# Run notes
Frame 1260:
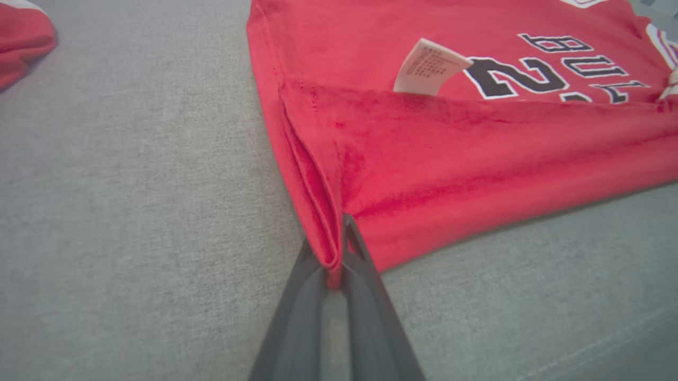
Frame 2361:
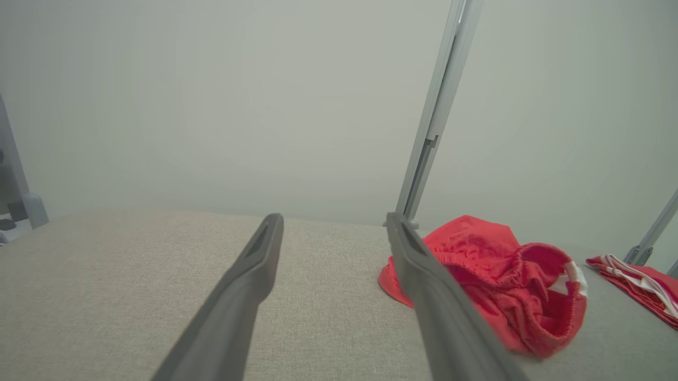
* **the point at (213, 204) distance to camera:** 27.1 inches
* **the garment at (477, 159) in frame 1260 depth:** 5.2 inches
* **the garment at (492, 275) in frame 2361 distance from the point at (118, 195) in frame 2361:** 31.6 inches
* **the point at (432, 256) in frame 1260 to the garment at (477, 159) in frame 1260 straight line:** 2.1 inches
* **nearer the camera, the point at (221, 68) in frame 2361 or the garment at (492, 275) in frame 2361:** the garment at (492, 275) in frame 2361
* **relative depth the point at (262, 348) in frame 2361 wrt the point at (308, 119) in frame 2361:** -16.7 inches
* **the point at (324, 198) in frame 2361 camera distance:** 28.6 inches
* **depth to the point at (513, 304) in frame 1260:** 4.4 inches
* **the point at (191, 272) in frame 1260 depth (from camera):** 4.1 inches
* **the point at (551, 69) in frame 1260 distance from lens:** 7.2 inches
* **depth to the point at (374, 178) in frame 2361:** 28.5 inches
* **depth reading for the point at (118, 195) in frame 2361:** 25.4 inches
